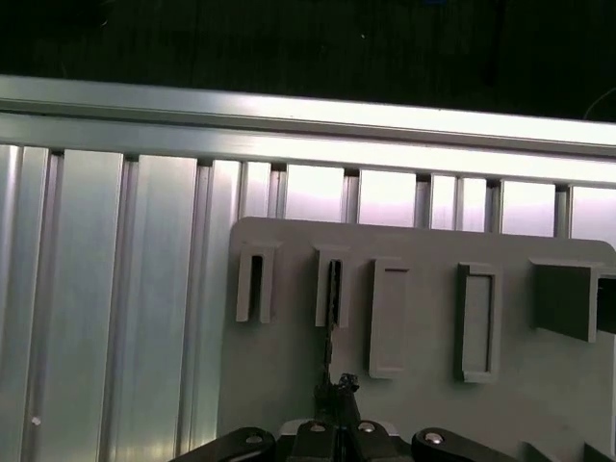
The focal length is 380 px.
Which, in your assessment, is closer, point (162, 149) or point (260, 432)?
point (260, 432)

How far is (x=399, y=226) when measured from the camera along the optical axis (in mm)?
201

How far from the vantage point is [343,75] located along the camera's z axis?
103.3 centimetres

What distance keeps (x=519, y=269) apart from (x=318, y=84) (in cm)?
93.4

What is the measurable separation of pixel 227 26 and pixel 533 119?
1011 millimetres

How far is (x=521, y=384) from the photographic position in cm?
20.0

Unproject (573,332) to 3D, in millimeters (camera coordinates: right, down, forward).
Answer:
(122, 44, 172)

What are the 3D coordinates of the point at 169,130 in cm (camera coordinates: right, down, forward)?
(-7.3, -5.7, 20.4)

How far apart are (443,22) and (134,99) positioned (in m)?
1.109

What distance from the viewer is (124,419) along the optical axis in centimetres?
19.8

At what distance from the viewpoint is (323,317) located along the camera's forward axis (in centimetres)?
18.7

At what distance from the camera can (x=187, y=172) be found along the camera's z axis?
204 millimetres

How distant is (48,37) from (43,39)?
1.5 centimetres

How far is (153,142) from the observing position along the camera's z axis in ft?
0.666

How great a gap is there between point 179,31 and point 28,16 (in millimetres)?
396

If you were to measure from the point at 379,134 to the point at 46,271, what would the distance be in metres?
0.193

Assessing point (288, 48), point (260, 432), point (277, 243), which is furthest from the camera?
point (288, 48)

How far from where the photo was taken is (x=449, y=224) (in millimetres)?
208

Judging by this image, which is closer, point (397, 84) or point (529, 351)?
point (529, 351)

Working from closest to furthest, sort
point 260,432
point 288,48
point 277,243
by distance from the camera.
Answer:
1. point 260,432
2. point 277,243
3. point 288,48

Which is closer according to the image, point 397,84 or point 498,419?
point 498,419

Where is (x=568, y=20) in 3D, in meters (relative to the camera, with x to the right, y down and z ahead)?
(0.747, -0.616, 1.077)

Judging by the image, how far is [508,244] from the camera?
203 millimetres
